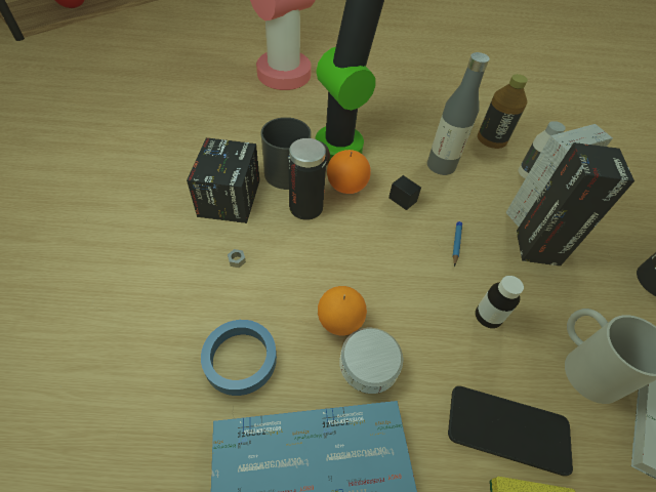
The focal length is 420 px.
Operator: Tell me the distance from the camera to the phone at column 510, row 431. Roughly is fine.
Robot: 22 inches
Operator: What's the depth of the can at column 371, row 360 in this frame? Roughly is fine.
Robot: 22 inches
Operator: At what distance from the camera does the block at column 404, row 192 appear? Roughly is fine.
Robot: 30 inches
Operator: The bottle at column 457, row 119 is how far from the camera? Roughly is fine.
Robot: 29 inches
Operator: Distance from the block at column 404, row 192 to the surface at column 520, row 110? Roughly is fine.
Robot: 12 inches
